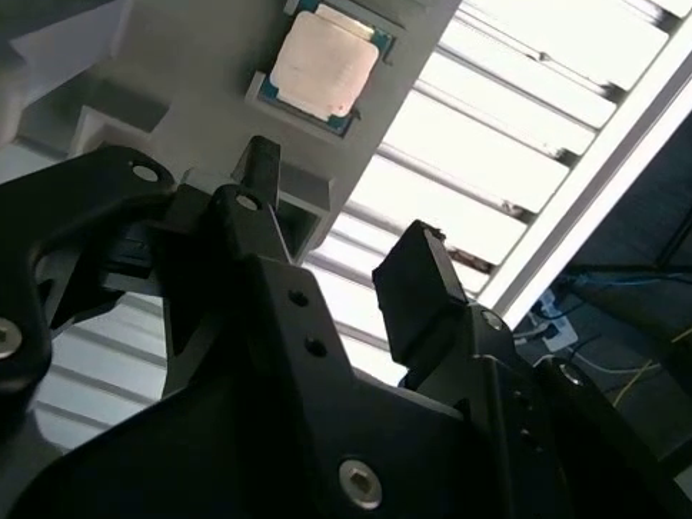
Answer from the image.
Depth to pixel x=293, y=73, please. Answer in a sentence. Pixel x=293, y=73 is at a depth of 0.266 m.
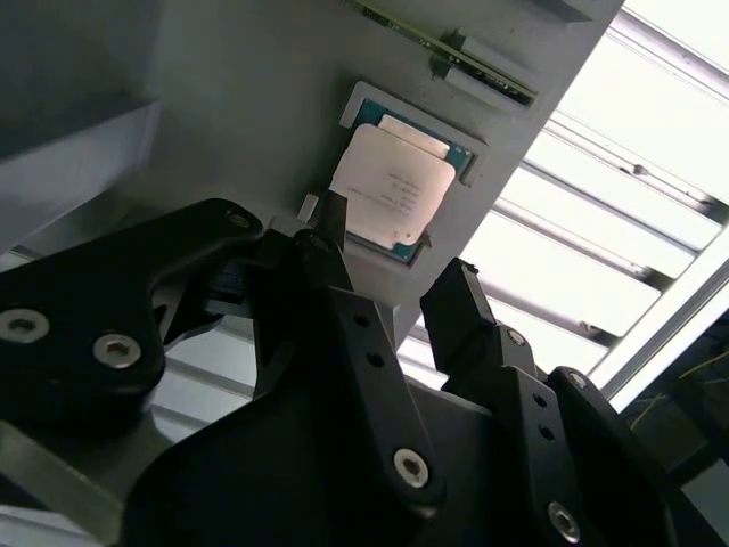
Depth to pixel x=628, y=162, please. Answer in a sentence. Pixel x=628, y=162 is at a depth of 0.194 m.
